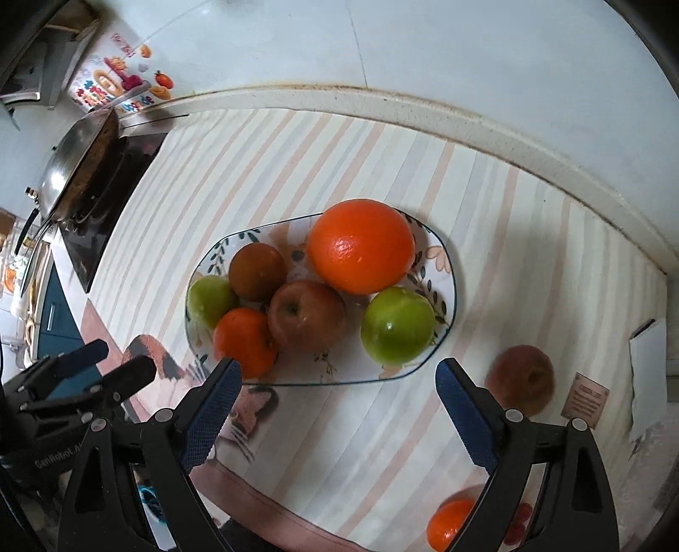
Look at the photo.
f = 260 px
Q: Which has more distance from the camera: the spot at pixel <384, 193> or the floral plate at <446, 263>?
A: The spot at pixel <384, 193>.
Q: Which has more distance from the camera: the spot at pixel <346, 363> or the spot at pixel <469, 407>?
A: The spot at pixel <346, 363>.
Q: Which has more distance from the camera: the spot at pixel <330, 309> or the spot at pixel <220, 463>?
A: The spot at pixel <220, 463>.
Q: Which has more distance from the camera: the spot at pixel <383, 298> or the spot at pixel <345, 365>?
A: The spot at pixel <345, 365>.
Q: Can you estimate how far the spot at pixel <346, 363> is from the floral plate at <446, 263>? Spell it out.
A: Five inches.
